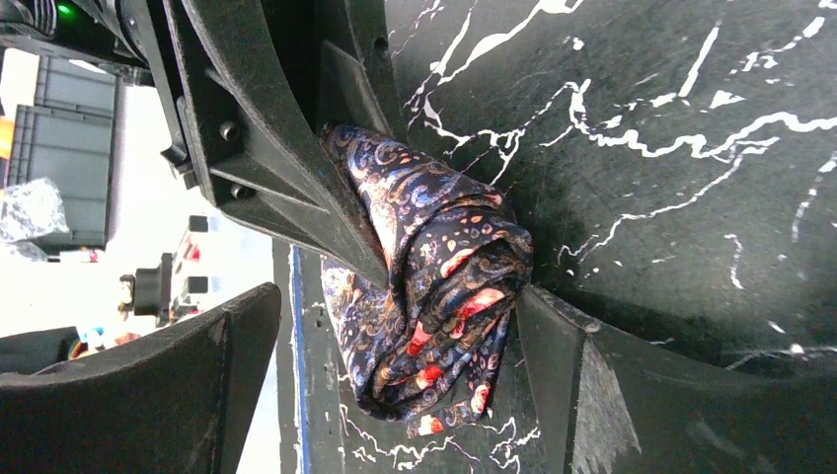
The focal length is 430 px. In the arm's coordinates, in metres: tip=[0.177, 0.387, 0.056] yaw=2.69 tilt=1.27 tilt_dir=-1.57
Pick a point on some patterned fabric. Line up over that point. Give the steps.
Patterned fabric: at (419, 330)
Going straight down, the gripper lands at: (396, 291)
Error right in the image ≈ 0.011 m
Error up in the image ≈ -0.014 m
Image right, in the arm's axes = (cos(yaw), sin(yaw)) = (cos(2.69), sin(2.69)) = (-0.900, 0.436)
Image up, in the arm's axes = (-sin(yaw), cos(yaw)) = (-0.436, -0.900)
Move = error right · image right + error up · image up = 0.011 · (-0.900, 0.436) + (-0.014) · (-0.436, -0.900) = (-0.004, 0.017) m
Target = tip + move = (0.177, 0.387) + (-0.004, 0.017) = (0.173, 0.404) m
Length of the move = √((-0.004)² + 0.017²) = 0.017 m
Already lined up (within 0.02 m)? 0.017 < 0.02, so yes
